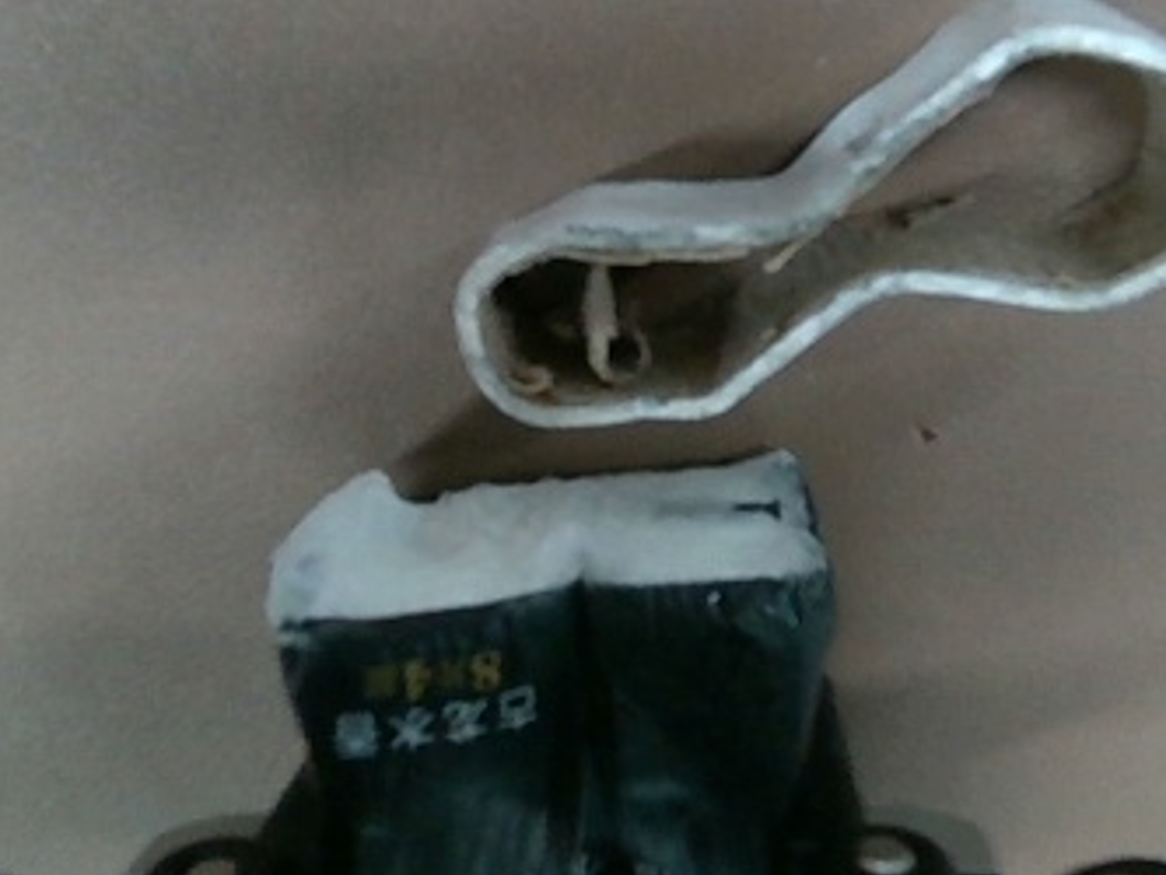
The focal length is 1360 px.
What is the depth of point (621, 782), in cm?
12.1
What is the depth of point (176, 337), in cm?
13.7
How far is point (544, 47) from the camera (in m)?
0.13
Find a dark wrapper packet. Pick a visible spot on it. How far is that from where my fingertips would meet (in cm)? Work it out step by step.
Where the fingertips would meet: pixel (588, 743), depth: about 16.4 cm
Dark wrapper packet: pixel (568, 684), depth: about 11.9 cm
Ahead = object depth - fingertip depth = 11.9 - 16.4 = -4.5 cm
Right of the fingertips: about 0.1 cm
Down from the fingertips: about -2.2 cm
Total distance = sqrt(ahead^2 + right^2 + down^2) = sqrt((-4.5)^2 + 0.1^2 + (-2.2)^2) = 5.0 cm
